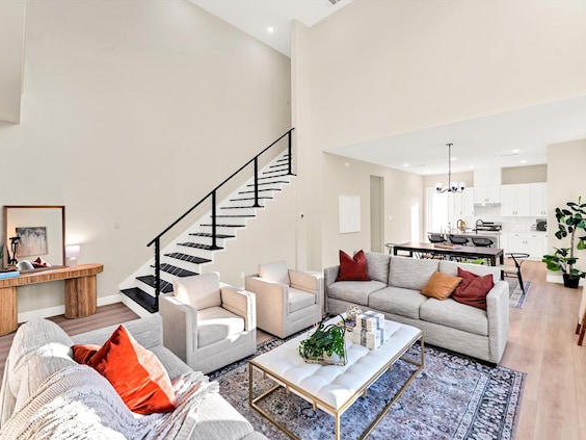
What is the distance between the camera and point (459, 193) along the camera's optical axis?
9799mm

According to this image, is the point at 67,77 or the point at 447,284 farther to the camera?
the point at 67,77

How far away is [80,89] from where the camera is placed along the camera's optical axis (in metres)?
4.37

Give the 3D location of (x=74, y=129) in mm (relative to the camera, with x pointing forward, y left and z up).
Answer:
(4333, 3290, 1356)

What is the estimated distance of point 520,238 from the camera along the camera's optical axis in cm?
876

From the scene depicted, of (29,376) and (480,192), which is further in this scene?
(480,192)

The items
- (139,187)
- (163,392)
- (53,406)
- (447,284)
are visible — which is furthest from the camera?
(139,187)

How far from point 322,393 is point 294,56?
6.05 m

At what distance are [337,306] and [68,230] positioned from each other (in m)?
4.11

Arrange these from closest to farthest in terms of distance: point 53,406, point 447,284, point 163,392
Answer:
point 53,406
point 163,392
point 447,284

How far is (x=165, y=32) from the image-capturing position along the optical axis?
534 cm

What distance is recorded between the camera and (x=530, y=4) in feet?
11.7

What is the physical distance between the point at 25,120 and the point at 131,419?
14.9ft

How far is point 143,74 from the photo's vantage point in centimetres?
506

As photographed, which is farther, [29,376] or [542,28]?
[542,28]

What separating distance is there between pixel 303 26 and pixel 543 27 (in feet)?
13.6

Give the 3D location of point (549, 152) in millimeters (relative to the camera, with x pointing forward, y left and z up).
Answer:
(5989, -5114, 1349)

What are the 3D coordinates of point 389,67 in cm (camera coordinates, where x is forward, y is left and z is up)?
(487, -157, 251)

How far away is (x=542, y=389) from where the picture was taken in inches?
98.5

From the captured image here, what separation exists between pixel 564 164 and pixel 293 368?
683 centimetres

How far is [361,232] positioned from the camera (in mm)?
7321

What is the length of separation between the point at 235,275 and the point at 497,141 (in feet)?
17.3

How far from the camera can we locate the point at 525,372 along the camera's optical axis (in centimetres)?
275
